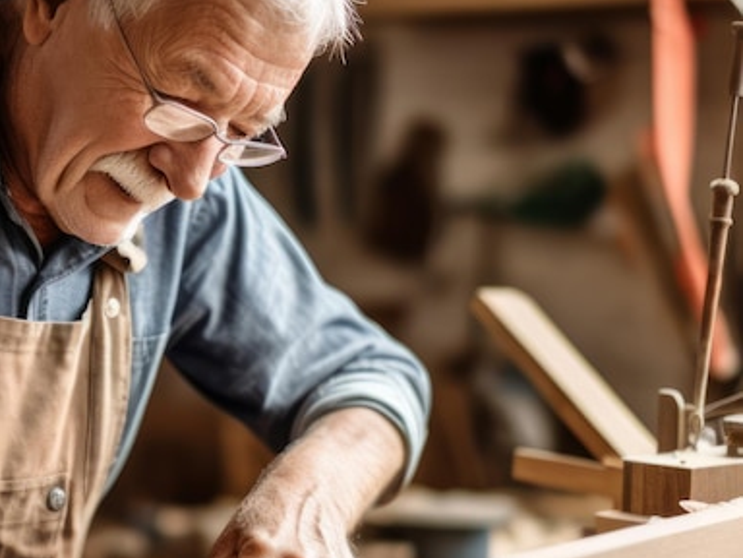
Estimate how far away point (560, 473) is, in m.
2.091
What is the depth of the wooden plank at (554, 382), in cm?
212.3
